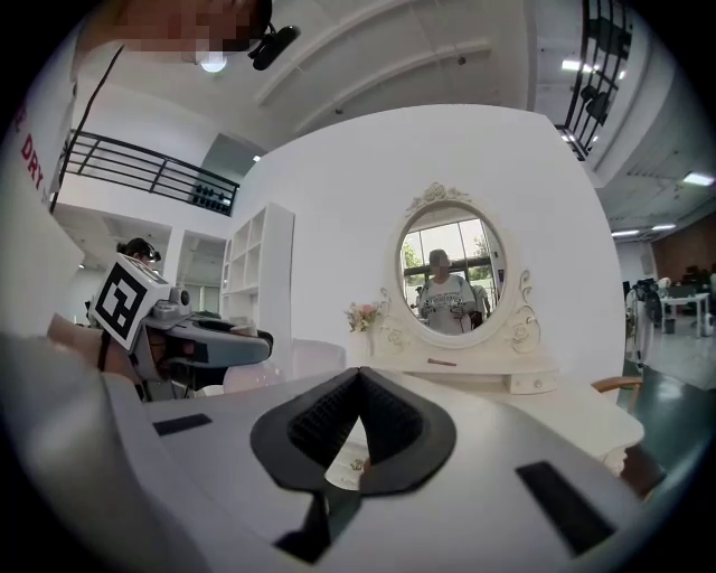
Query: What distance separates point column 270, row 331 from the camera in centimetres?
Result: ~106.1 cm
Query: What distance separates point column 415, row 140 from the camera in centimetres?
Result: ~80.0 cm
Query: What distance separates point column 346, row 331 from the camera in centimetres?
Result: ~90.4 cm
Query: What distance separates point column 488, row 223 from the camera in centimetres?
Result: ~58.2 cm
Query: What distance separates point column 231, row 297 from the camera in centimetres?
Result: ~135.7 cm
